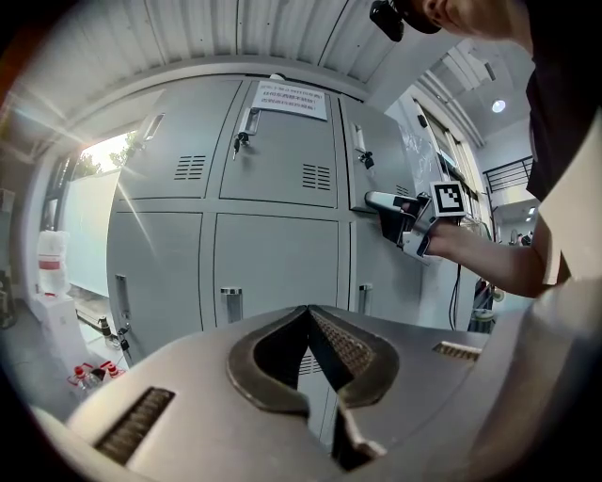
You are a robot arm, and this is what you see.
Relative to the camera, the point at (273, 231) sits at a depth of 0.284 meters.
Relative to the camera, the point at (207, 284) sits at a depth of 0.242 meters.
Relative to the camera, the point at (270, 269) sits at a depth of 0.277 meters.
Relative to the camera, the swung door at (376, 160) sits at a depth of 0.378 meters.
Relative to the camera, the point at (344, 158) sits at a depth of 0.345 meters.
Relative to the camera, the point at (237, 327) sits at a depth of 0.072 meters.
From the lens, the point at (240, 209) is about 0.270 meters away.
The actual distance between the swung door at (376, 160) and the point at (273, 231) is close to 0.379 meters.
